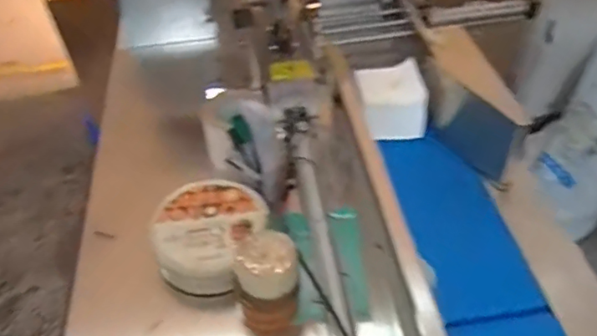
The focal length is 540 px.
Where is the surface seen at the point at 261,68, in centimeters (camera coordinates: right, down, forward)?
(-8.2, -21.9, 119.9)

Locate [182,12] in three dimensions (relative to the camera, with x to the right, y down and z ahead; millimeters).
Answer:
(-298, -399, 1394)

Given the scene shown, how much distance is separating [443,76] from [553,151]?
3.016 feet

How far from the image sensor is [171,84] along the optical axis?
1.361 meters

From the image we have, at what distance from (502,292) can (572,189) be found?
101.2 centimetres

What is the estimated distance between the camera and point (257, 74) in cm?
120.8

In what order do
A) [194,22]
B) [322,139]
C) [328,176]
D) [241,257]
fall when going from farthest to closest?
1. [194,22]
2. [322,139]
3. [328,176]
4. [241,257]

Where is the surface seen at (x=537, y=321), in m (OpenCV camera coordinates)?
(0.343, 0.220, 0.779)

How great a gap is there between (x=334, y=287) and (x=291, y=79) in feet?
1.622

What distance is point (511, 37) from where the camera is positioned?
1.798m

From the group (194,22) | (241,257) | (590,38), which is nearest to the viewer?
(241,257)

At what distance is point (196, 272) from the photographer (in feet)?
2.633

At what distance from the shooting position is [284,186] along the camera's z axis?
0.995 m

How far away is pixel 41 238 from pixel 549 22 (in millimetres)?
1961

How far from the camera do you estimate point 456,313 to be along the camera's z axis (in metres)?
0.826

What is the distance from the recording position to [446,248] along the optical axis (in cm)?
88.2

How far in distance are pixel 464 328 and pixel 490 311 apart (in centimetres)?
4.7

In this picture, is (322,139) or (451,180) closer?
(451,180)

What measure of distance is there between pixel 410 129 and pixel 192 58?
0.604 m

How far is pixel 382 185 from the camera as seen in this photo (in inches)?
30.15

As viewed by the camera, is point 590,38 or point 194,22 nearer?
point 194,22

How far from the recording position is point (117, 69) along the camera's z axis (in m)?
1.293

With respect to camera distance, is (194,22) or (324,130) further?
(194,22)
